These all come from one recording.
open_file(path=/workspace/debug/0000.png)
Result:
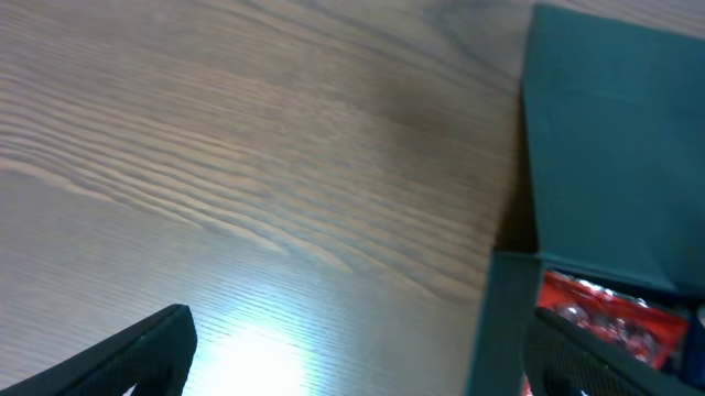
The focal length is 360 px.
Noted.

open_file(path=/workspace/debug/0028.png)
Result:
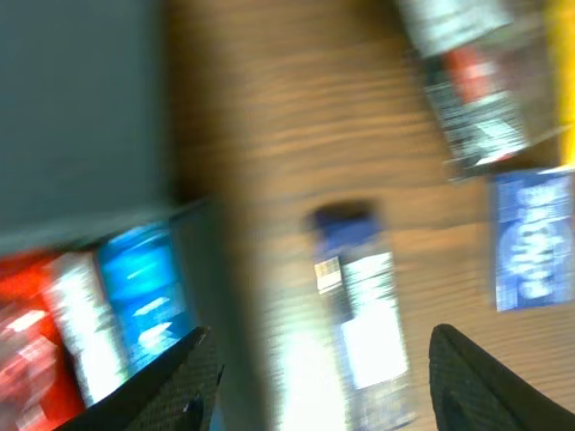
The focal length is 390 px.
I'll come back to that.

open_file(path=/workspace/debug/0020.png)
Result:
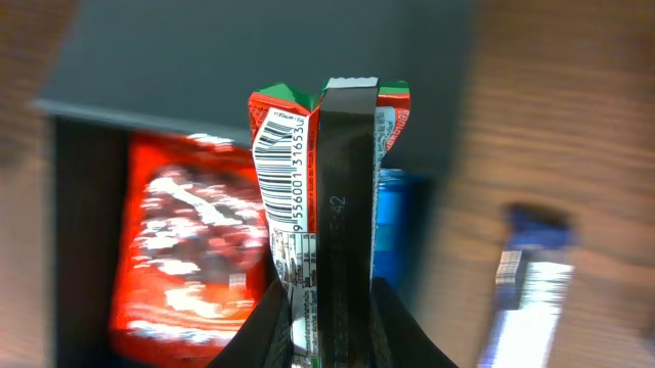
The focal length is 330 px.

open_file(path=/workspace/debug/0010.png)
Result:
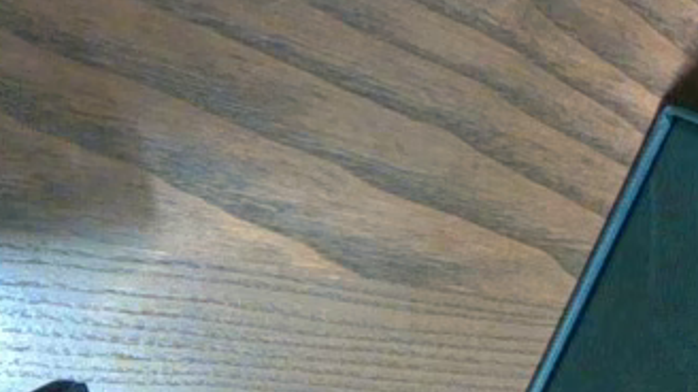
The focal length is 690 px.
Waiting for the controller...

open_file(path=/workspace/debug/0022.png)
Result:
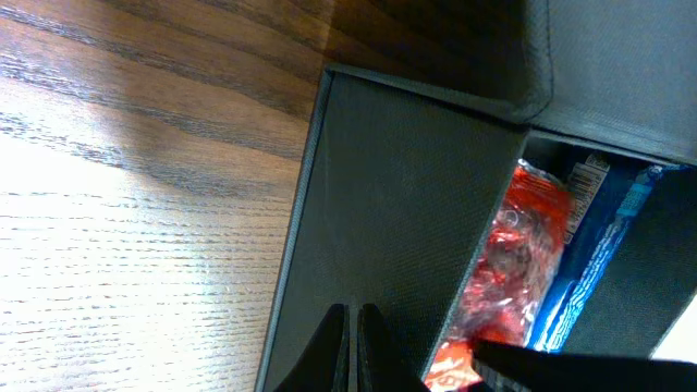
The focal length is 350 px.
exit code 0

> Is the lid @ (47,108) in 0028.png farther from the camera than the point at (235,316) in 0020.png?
no
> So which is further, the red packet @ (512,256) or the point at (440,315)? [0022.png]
the red packet @ (512,256)
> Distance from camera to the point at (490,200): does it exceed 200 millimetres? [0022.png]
no
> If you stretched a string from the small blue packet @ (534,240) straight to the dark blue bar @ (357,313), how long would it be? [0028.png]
approximately 102 millimetres
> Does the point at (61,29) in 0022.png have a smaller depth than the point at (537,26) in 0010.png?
yes
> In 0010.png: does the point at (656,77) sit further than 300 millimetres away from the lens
no
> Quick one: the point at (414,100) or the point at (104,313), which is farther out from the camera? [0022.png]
the point at (104,313)
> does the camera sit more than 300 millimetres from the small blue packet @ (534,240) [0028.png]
no
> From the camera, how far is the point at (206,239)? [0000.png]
approximately 312 millimetres
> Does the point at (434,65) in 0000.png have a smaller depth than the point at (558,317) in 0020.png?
no
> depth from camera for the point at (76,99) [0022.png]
approximately 95 millimetres
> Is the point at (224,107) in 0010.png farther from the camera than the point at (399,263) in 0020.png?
no
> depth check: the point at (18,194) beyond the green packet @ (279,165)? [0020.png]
yes
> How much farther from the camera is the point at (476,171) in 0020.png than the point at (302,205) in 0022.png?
65 millimetres
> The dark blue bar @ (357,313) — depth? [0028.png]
approximately 207 millimetres
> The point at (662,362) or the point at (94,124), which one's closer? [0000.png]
the point at (662,362)
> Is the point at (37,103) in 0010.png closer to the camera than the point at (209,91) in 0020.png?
yes
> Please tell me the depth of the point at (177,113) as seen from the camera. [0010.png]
approximately 126 millimetres
